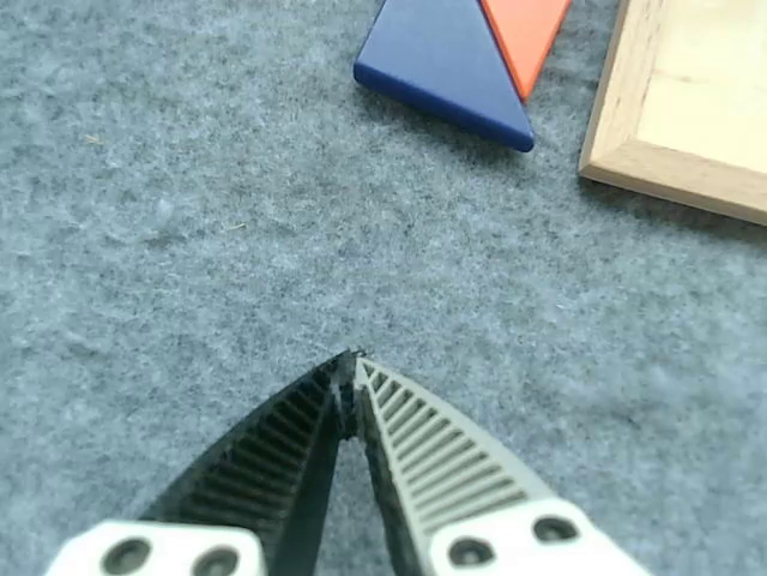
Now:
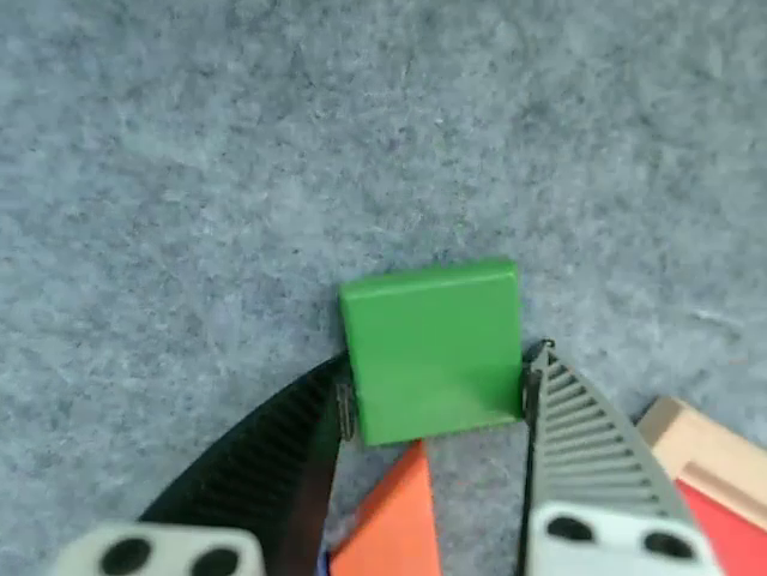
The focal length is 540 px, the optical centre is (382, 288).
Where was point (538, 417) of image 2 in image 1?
on the gripper
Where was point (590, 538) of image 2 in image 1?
on the gripper
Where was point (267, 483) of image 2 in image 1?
on the gripper
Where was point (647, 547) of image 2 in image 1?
on the gripper
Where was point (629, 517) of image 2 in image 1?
on the gripper
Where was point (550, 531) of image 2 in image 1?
on the gripper
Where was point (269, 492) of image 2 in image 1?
on the gripper
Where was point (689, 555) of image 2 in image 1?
on the gripper
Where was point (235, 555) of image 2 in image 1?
on the gripper
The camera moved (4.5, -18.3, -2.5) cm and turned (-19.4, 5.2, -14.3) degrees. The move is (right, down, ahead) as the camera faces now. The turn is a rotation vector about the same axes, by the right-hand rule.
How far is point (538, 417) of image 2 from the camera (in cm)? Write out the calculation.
In image 1: it moves with the camera, so can't triangulate
Estimated depth ≈ 9.7 cm
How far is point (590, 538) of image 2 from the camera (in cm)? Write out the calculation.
In image 1: it moves with the camera, so can't triangulate
Estimated depth ≈ 7.3 cm
